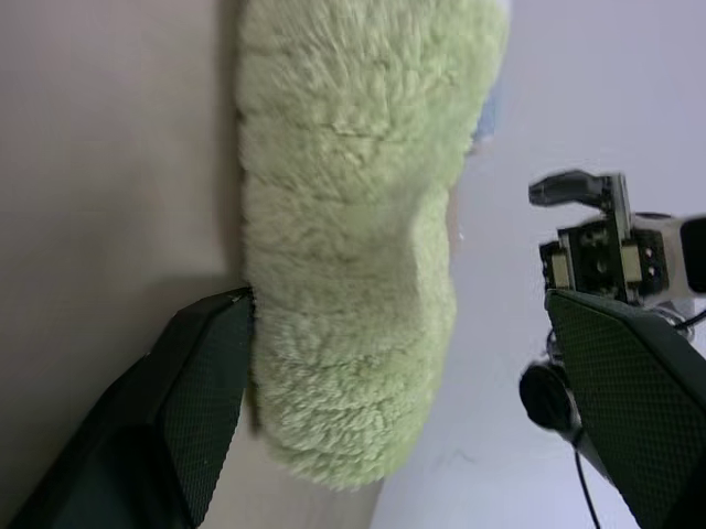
- The surface at [285, 120] or the surface at [641, 268], farther from camera?
1) the surface at [641, 268]
2) the surface at [285, 120]
- 1) the surface at [641, 268]
- is the surface at [655, 430] further away than 2 in from cam
1) Yes
2) No
- 1) Yes
- Find the distance between the surface at [641, 268] and the surface at [178, 106].
1) 18.1 in
2) 2.7 in
3) 5.1 in
4) 9.6 in
- 4) 9.6 in
- What's the distance to the surface at [226, 103] from the camera position?
1) 1.6 in
2) 2.4 in
3) 4.9 in
4) 3.4 in
- 4) 3.4 in
- Along the viewing direction, how far away is the surface at [178, 106]?
1) 3.0 in
2) 5.6 in
- 1) 3.0 in
- Can you measure the surface at [600, 206] to the surface at [226, 103]?
1) 18.3 in
2) 9.1 in
3) 4.5 in
- 2) 9.1 in
